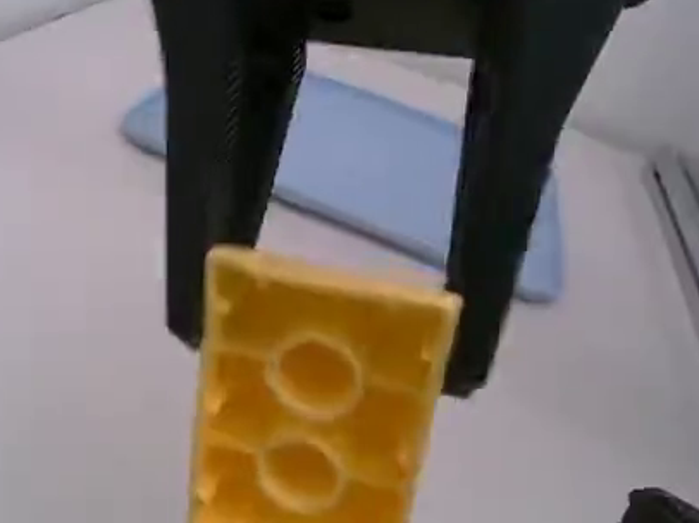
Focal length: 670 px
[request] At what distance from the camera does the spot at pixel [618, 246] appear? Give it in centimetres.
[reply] 67 cm
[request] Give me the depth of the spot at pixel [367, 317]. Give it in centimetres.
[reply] 8 cm
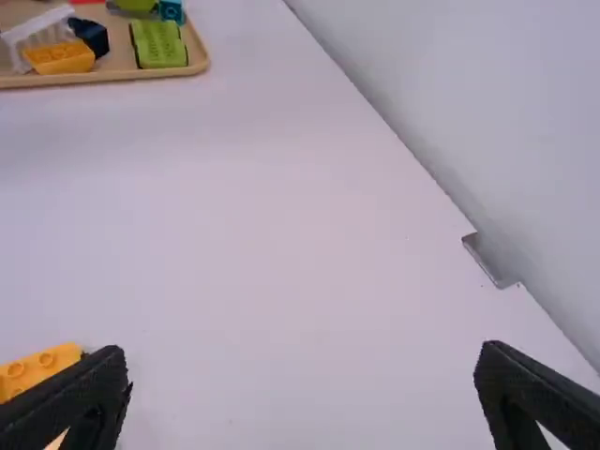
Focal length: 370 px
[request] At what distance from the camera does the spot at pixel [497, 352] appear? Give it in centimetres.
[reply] 9 cm
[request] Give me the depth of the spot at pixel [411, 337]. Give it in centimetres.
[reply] 31 cm
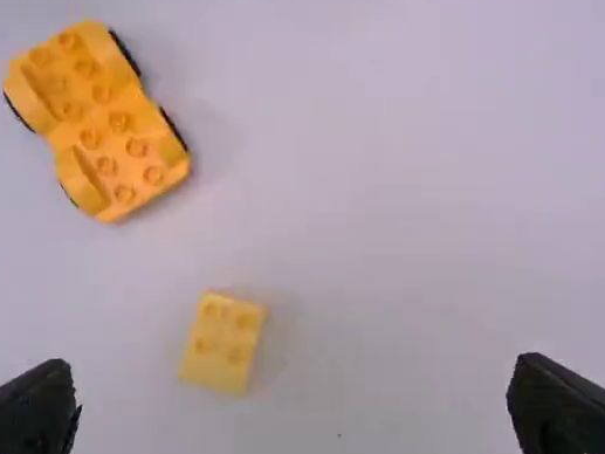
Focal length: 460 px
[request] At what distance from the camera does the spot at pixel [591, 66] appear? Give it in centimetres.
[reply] 26 cm
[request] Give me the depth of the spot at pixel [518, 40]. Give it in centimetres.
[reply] 26 cm
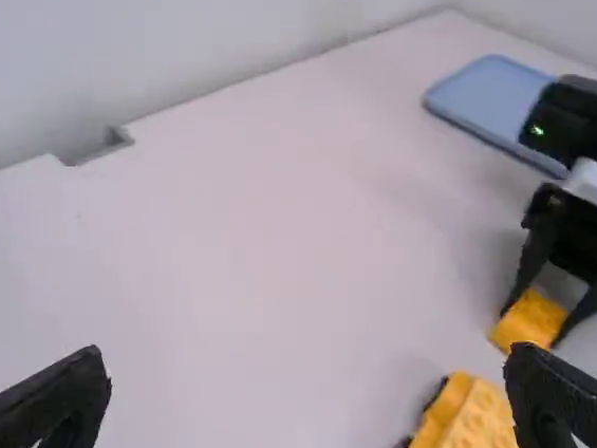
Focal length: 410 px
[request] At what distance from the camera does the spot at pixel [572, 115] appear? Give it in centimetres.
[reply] 31 cm
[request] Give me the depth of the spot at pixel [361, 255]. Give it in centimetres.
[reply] 34 cm
